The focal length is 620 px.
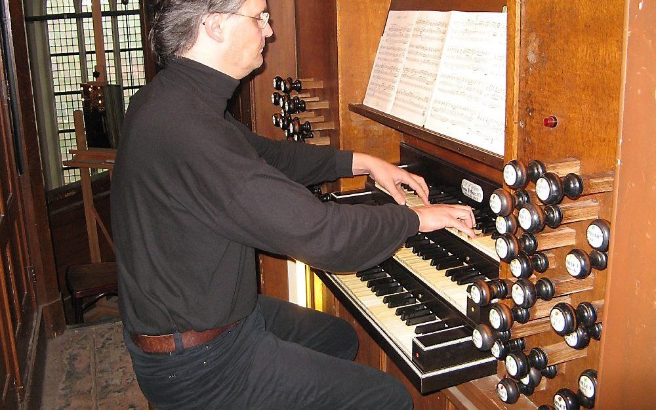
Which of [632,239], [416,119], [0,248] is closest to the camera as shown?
[632,239]

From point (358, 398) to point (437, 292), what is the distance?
0.41 m

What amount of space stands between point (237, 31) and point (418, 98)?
0.82m

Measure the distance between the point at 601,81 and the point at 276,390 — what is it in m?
1.19

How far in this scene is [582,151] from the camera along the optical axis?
143 centimetres

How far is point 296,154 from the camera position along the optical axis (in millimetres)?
2514

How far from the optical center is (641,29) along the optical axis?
1.02 meters

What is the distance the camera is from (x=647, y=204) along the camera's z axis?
1061 mm

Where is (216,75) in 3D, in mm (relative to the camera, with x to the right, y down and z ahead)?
(-330, -386, 1854)

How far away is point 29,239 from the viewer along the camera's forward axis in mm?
3873

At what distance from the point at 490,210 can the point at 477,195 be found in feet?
0.31

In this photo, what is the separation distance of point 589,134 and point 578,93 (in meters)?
0.10

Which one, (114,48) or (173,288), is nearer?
(173,288)

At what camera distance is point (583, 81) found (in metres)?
1.39

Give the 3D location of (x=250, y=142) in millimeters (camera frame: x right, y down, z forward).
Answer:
(-305, -247, 2473)

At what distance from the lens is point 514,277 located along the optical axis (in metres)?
1.64

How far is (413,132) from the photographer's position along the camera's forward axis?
2.26 meters

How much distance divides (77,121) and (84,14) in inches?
215

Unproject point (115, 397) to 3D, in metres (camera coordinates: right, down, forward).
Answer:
(-1.11, 1.01, 3.26)

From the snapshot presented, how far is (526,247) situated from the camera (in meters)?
1.49

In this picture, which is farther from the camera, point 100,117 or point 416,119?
point 100,117

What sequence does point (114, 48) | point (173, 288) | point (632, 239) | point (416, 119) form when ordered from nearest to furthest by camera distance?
point (632, 239), point (173, 288), point (416, 119), point (114, 48)
